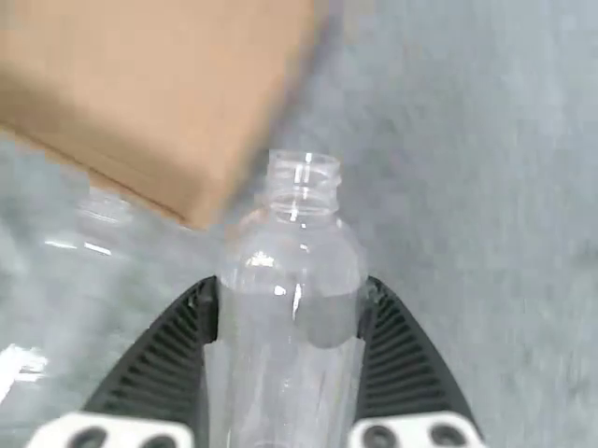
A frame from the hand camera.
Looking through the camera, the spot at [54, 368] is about 22.6cm away.
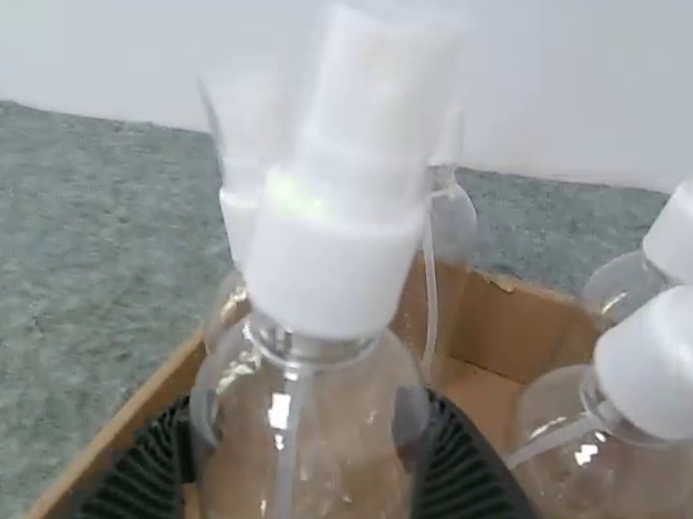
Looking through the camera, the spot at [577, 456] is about 13.5cm away.
